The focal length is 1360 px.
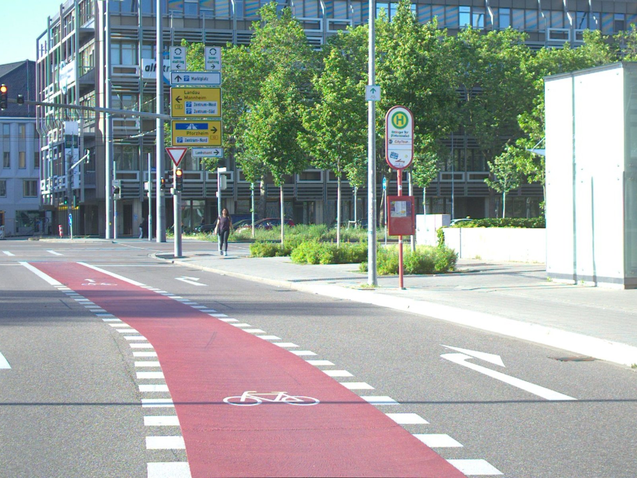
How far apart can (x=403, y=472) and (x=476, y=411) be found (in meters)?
2.74

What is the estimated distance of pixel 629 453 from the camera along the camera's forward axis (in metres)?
8.95

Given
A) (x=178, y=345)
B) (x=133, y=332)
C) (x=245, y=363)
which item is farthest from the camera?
(x=133, y=332)

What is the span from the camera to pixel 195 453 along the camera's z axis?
8.69 meters

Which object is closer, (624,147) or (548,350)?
(548,350)

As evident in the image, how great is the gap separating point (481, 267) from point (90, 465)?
27.1m

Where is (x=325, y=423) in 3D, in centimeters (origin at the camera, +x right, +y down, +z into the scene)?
(5, 134, 997)

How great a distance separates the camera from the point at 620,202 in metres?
25.8

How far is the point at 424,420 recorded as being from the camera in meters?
10.2

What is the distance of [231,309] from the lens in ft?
71.9

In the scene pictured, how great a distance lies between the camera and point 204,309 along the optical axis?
21.8m

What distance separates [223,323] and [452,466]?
10987 millimetres

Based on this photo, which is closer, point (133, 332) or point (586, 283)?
point (133, 332)

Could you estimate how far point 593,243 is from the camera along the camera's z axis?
2695 centimetres

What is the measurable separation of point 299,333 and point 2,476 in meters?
9.94

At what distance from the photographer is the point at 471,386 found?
12.4 metres

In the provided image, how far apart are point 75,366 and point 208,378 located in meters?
1.61

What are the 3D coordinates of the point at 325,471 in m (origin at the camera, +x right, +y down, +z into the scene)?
(0.04, 1.38, 8.13)

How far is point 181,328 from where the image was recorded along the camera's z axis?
1814 cm

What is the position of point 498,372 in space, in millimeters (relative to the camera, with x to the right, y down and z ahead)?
(1777, 1309, 13475)

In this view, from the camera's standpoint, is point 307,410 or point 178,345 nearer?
point 307,410

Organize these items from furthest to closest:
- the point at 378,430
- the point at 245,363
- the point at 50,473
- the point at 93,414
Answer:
1. the point at 245,363
2. the point at 93,414
3. the point at 378,430
4. the point at 50,473

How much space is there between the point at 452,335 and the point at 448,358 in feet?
8.91
